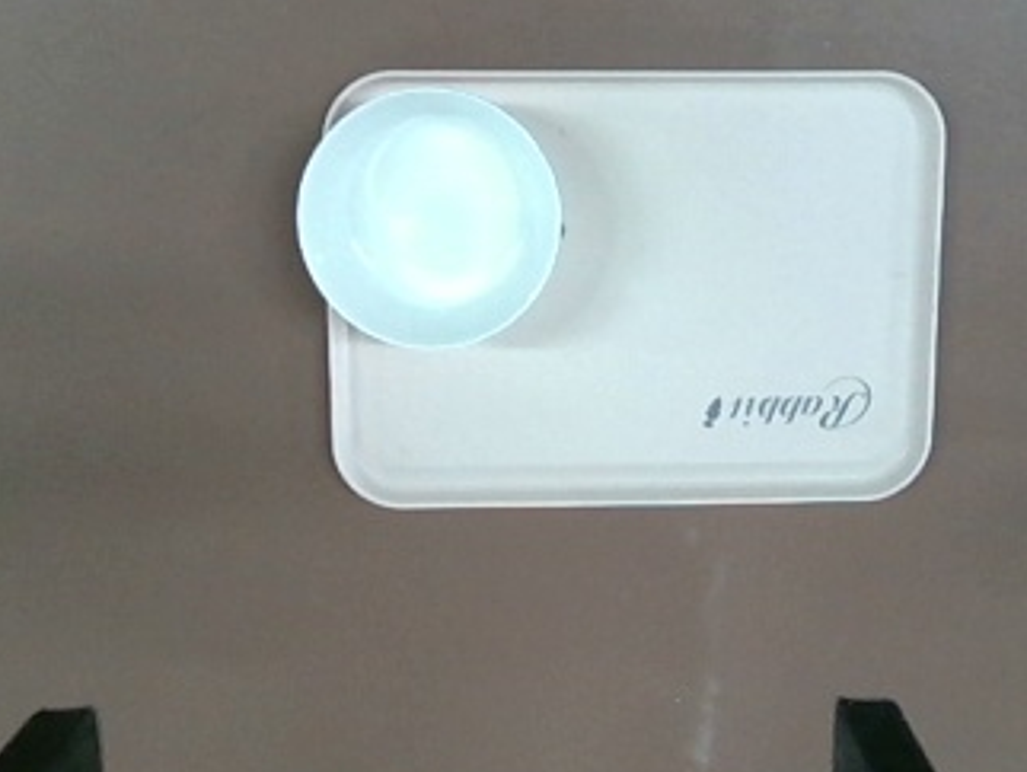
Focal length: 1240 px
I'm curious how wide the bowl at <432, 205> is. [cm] 12.0 cm
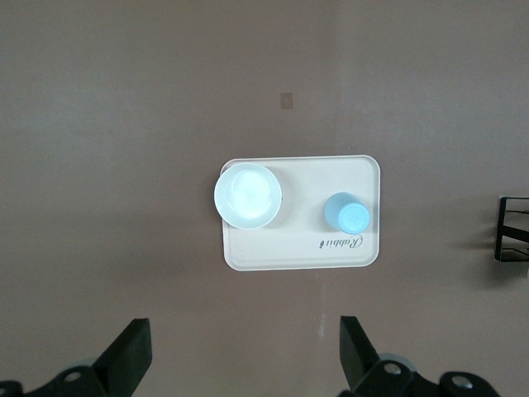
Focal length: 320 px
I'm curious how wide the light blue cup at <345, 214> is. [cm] 6.3 cm
